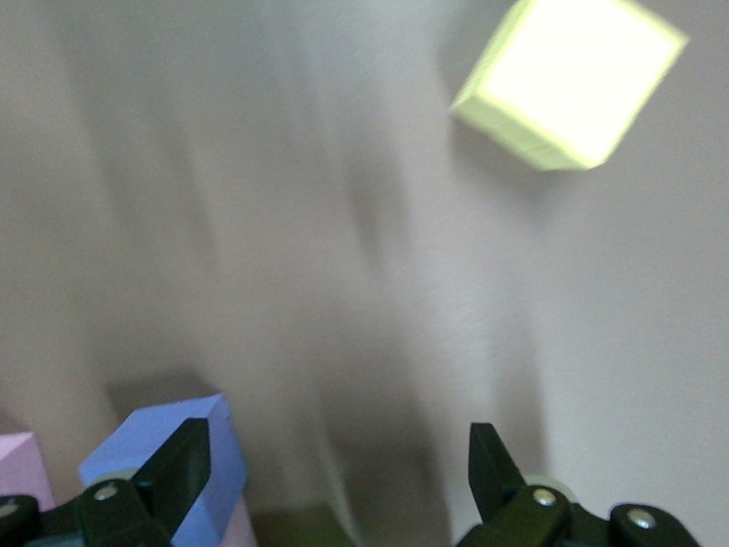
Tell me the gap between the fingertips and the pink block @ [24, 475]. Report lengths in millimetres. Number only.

239

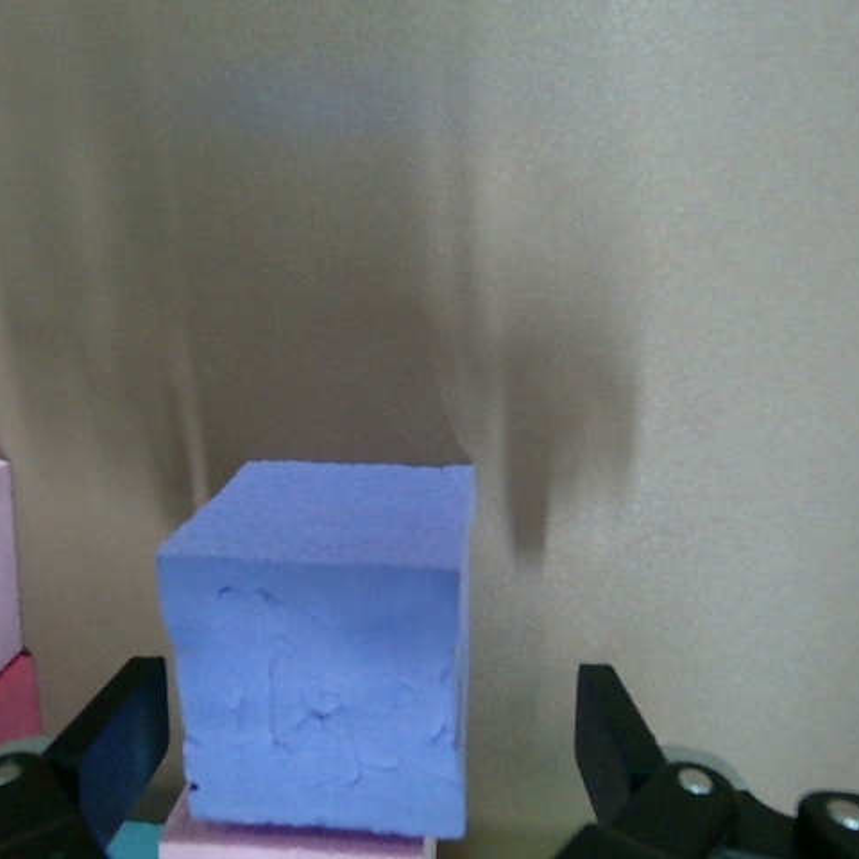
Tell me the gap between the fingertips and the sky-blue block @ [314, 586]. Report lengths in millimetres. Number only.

52

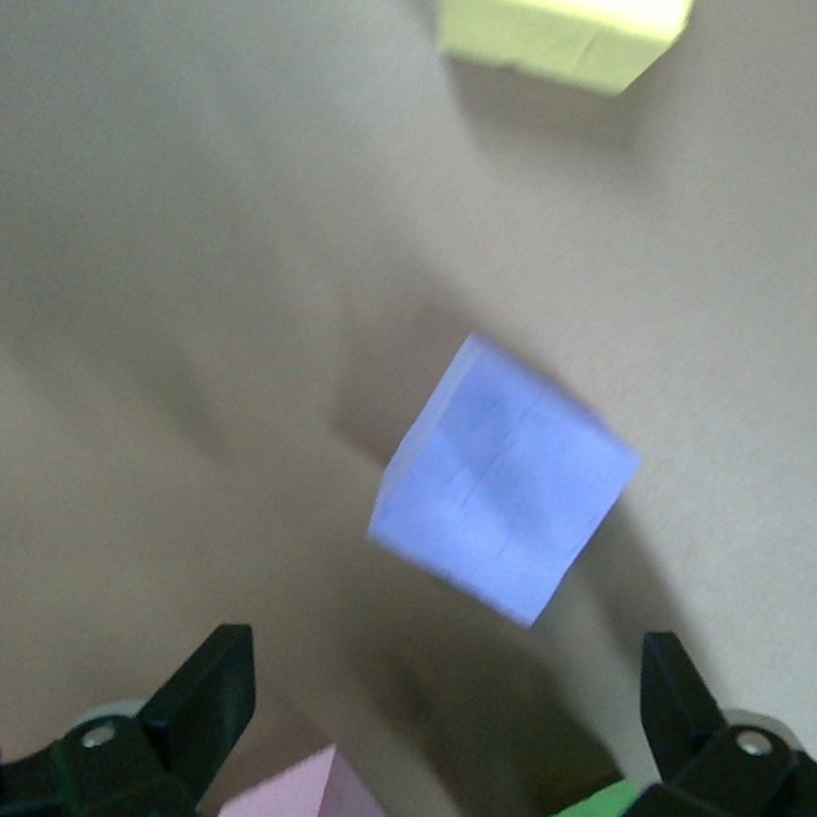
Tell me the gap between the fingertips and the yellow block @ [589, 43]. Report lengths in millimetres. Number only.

172

